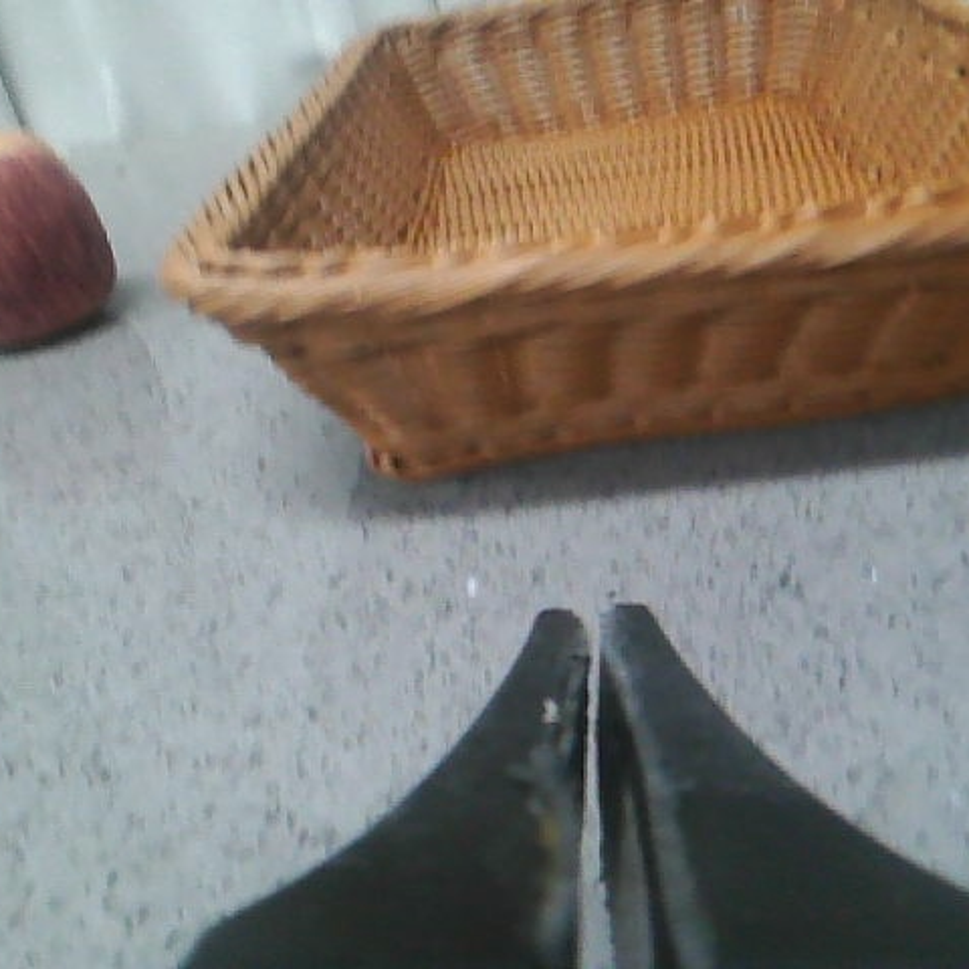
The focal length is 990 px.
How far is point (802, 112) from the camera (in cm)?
45.9
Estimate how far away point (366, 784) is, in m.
0.180
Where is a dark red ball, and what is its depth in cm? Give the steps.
Pixel: (17, 239)
Edges: (27, 134), (27, 346)
Size in the image = 346 − 134 = 212 px
Physical size ≈ 7.5 cm
Depth = focal length × physical size ÷ size in the image = 990 × 7.5 ÷ 212 = 35.0 cm
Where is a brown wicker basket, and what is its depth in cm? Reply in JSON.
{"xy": [705, 303], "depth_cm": 21.1}
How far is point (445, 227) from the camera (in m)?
0.396
